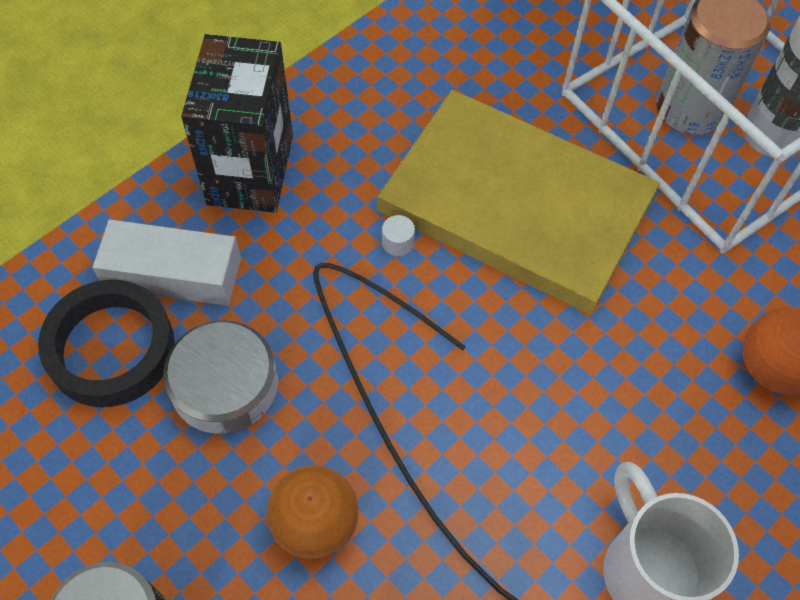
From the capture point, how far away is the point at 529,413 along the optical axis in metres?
0.76

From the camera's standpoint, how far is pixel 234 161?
77.8 centimetres

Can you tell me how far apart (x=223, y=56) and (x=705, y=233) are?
1.423 feet

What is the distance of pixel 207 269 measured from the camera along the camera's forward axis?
30.31 inches

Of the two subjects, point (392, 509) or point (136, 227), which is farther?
point (136, 227)

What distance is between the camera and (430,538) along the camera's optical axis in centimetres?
70.8

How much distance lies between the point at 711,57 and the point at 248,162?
394 millimetres

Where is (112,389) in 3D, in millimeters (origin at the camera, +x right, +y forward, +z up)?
(-220, 733, -69)

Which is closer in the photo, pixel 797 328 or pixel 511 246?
pixel 797 328

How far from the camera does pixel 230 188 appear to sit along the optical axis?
0.81m

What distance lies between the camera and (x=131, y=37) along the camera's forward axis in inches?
74.73

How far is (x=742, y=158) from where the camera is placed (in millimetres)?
877

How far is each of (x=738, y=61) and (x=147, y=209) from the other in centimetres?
51.9

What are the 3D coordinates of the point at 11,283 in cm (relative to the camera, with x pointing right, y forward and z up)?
(-32.6, 80.2, 1.4)

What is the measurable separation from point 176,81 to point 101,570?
1.42 metres

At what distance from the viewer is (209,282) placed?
2.508 ft
